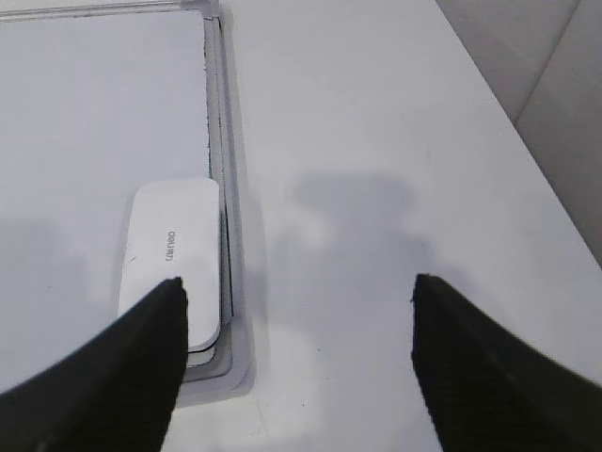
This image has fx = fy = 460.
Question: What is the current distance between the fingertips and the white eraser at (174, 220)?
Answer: 21.9 centimetres

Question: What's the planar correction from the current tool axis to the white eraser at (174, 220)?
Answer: left by 8.3 centimetres / down by 6.7 centimetres

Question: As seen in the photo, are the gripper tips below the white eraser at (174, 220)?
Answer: yes

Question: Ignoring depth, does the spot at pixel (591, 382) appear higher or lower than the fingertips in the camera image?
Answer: lower

